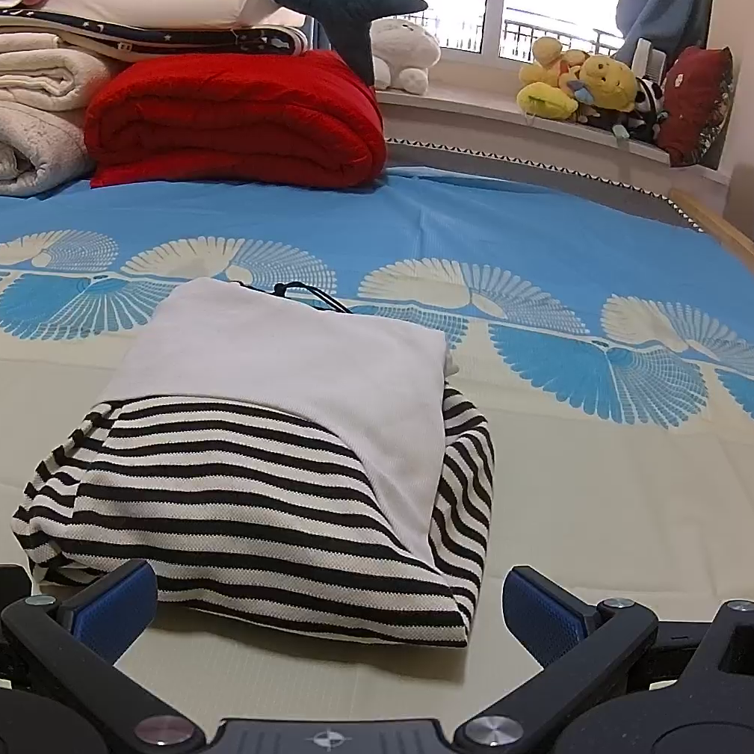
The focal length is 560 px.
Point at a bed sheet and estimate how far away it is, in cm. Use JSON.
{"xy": [634, 533], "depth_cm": 37.2}
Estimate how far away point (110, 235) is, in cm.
77.7
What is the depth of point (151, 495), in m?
0.286
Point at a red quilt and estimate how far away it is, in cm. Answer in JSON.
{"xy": [238, 114], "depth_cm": 87.6}
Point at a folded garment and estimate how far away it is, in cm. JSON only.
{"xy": [276, 474], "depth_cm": 29.6}
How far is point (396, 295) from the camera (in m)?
0.648
